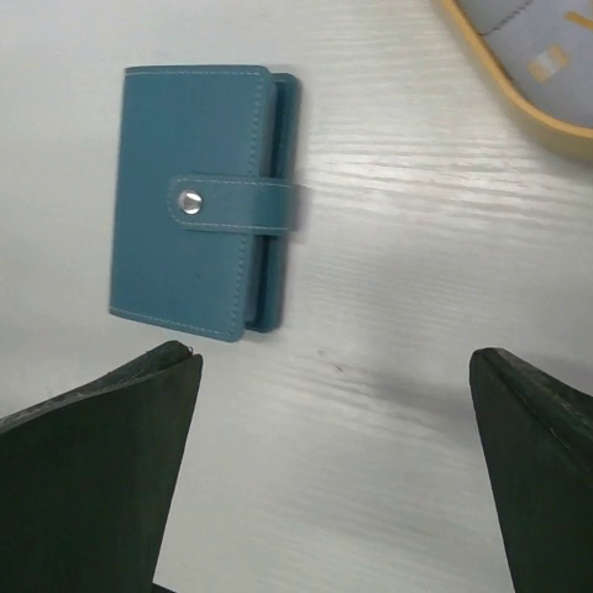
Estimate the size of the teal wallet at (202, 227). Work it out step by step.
Actual size: about 10.3 cm
Edge pixels: (195, 333), (213, 66)
Apparent size = sqrt((213 - 195)^2 + (333 - 66)^2) = 268 px
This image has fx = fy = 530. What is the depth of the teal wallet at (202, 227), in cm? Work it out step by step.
Depth = focal length * actual size / apparent size = 530 * 10.3 / 268 = 20.4 cm
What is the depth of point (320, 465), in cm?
21.8
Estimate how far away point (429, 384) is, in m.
0.200
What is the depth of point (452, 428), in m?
0.198
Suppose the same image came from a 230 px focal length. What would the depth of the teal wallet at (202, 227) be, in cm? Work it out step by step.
Depth = focal length * actual size / apparent size = 230 * 10.3 / 268 = 8.8 cm
